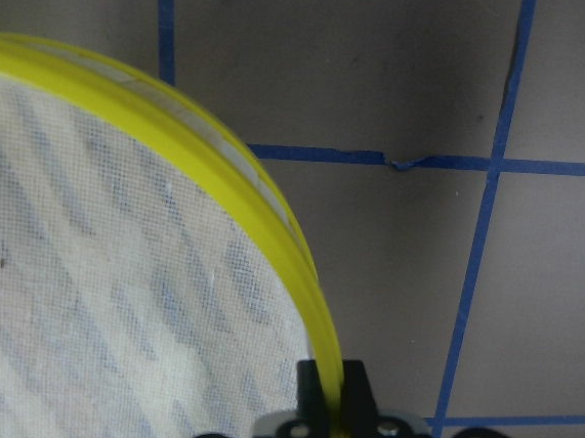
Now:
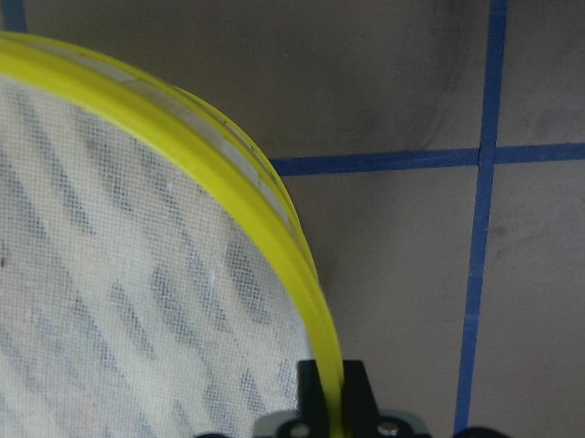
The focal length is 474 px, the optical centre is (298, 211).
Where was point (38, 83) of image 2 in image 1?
moved
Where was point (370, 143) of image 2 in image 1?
hidden
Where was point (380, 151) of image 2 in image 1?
hidden
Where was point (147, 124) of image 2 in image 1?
moved
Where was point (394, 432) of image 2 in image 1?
on the gripper
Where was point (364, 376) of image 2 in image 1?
on the gripper
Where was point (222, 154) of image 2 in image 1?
moved
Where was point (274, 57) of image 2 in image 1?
out of view
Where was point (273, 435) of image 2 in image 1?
on the gripper
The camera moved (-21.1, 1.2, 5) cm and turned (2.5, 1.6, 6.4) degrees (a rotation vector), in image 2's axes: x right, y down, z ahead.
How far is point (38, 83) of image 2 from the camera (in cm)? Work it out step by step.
In image 1: it moved, so can't triangulate
Estimated depth ~ 12.0 cm
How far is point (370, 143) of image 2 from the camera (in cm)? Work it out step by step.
In image 1: hidden, so can't triangulate
Estimated depth ~ 26.0 cm
